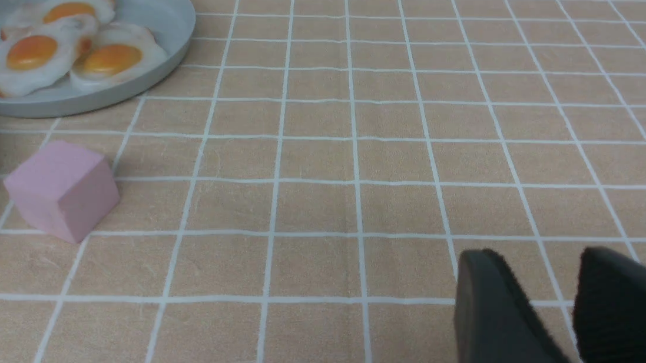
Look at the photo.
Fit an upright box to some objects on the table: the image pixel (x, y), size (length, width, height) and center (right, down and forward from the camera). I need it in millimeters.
- pink cube: [65, 189], [36, 36, 34], [-133, 7, 279] mm

